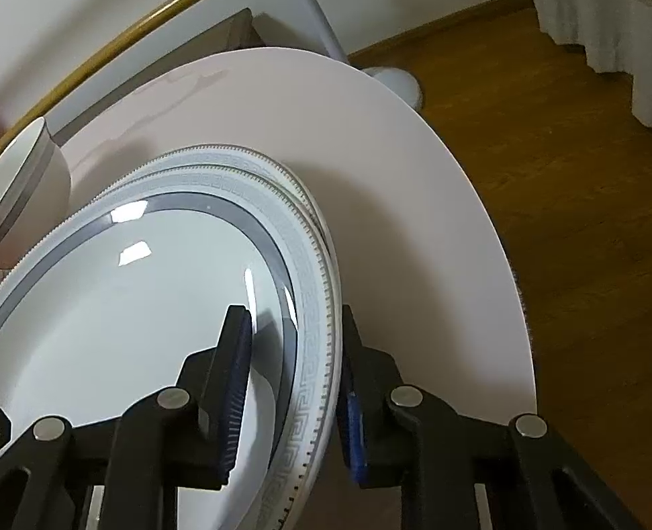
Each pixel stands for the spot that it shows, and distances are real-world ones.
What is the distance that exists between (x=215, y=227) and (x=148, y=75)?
1.32 meters

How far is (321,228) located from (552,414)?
0.68 metres

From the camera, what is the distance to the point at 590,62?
85.7 centimetres

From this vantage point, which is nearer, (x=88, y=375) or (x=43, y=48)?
(x=88, y=375)

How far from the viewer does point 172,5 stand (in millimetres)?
844

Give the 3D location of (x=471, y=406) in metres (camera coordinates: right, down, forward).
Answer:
(0.038, 0.037, 0.099)

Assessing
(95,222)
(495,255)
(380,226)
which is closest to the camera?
(495,255)

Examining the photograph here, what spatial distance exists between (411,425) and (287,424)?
0.03 meters

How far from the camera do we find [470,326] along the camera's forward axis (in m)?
0.11

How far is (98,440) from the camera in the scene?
68 mm

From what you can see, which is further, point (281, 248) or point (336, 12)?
point (336, 12)

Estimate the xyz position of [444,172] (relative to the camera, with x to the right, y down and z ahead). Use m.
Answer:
(0.042, -0.031, 0.139)

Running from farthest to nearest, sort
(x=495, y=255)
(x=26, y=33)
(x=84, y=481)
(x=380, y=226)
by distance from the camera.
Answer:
1. (x=26, y=33)
2. (x=380, y=226)
3. (x=495, y=255)
4. (x=84, y=481)

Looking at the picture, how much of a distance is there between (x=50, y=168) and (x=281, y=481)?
237 millimetres

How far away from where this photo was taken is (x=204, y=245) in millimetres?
156

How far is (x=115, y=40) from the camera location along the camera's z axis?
0.91 metres

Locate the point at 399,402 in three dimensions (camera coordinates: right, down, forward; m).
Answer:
(0.015, 0.028, 0.080)

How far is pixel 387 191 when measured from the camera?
0.15 metres

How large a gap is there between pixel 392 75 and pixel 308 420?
1.28m

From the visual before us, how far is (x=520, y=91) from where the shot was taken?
3.212ft

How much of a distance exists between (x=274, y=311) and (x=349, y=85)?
0.12 m

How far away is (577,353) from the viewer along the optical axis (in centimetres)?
63.2

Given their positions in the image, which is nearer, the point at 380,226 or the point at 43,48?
the point at 380,226
